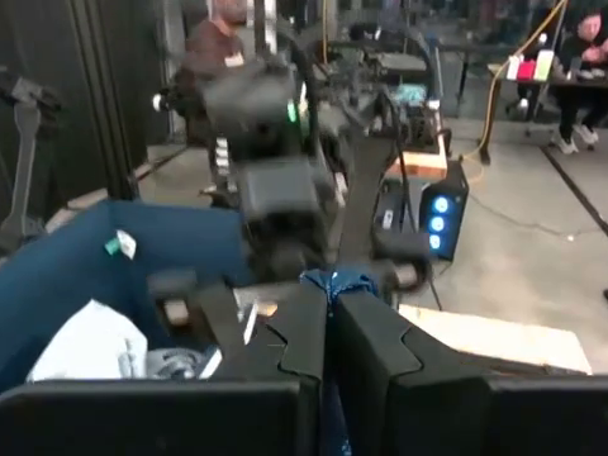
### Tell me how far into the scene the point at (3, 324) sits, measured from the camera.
479 mm

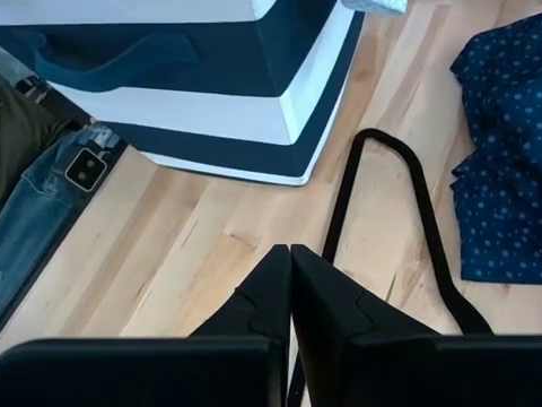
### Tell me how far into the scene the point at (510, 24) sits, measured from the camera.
390 mm

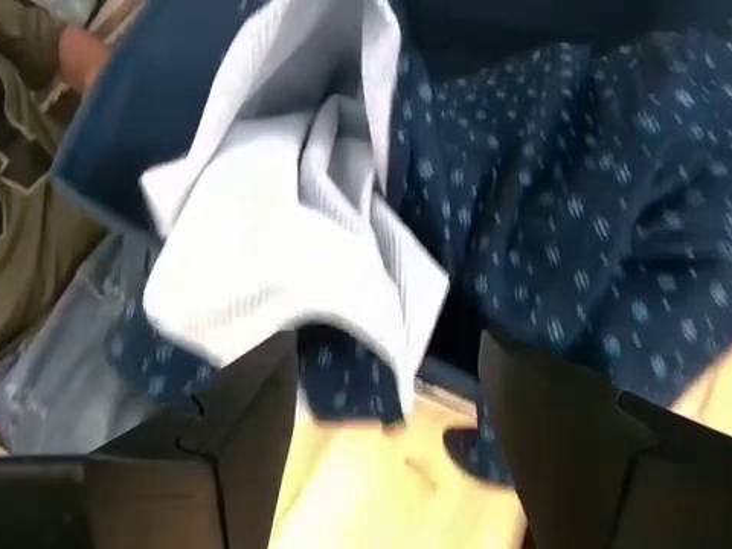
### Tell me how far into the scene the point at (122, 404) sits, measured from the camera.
581 mm

